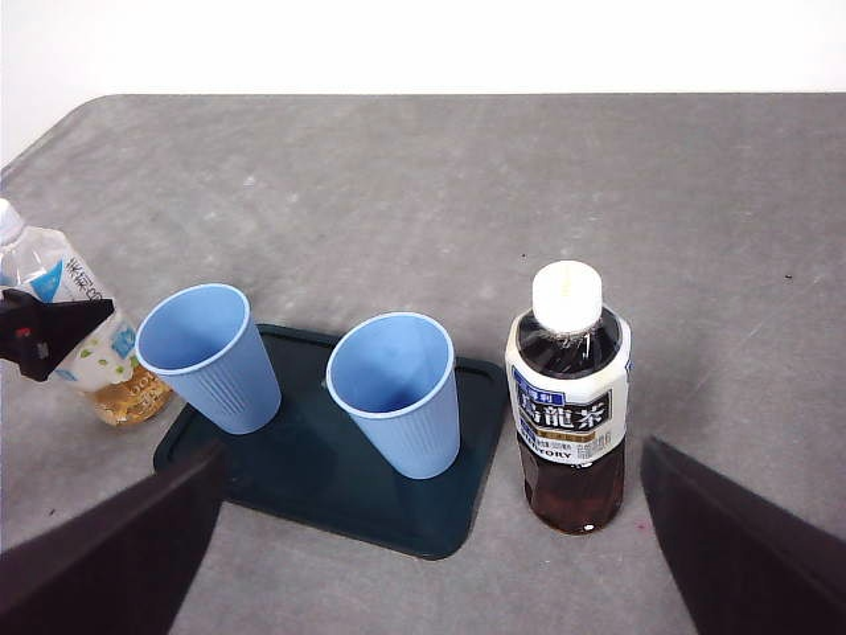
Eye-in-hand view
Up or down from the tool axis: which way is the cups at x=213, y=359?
Down.
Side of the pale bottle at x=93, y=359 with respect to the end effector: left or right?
Left.
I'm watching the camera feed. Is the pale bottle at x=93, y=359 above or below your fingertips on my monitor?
Above.
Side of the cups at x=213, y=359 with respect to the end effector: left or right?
Left.
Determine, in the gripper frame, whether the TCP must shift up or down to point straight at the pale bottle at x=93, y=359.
Down.
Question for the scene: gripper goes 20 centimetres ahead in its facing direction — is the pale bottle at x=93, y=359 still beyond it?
Yes.
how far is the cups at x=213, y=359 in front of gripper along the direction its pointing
26.2 centimetres.
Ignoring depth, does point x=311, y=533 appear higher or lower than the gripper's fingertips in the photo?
Lower.
